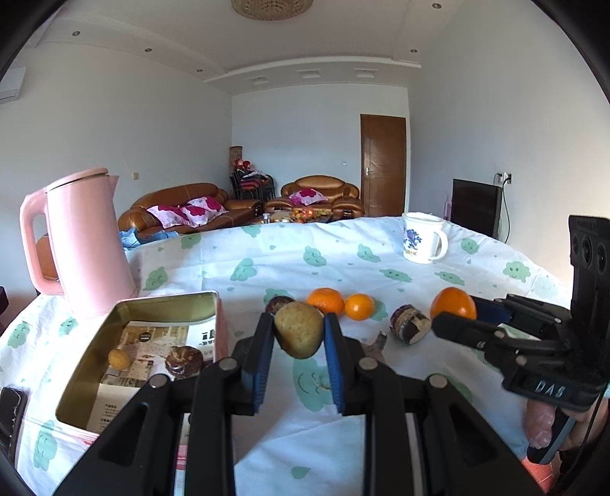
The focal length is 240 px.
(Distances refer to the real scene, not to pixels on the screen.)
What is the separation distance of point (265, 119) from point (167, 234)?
366.4 cm

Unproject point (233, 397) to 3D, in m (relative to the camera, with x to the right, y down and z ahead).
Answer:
(-0.022, 0.046, 0.067)

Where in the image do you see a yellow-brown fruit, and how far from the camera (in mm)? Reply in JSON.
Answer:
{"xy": [298, 328], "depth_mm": 106}

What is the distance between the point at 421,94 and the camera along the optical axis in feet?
8.635

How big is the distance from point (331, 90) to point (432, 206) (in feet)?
9.389

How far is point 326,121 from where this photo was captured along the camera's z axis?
149.98 inches

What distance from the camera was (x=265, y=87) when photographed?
12.144ft

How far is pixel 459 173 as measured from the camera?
2050 millimetres

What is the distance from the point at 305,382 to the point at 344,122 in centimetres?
455.7

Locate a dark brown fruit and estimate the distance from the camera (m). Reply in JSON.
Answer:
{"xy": [184, 361], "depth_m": 0.189}

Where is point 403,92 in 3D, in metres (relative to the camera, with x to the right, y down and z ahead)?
(2.019, -3.240, 3.261)

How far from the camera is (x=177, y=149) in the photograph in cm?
288.1

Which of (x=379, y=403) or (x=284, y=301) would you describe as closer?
(x=379, y=403)

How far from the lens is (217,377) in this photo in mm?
70

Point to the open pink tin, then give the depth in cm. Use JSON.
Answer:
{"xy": [168, 305], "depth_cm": 26.3}

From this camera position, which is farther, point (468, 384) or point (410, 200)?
point (410, 200)

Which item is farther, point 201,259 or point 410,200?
point 410,200

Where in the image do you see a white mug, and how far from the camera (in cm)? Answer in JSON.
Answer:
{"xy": [421, 237], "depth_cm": 43.4}

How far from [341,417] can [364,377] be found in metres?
0.124

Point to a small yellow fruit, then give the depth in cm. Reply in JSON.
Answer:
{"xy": [119, 359], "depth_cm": 17.8}

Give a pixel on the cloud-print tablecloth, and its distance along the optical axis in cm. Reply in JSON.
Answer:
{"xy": [267, 260], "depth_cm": 46.1}

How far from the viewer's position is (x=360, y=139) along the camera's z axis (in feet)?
12.529

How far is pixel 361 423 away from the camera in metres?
0.151
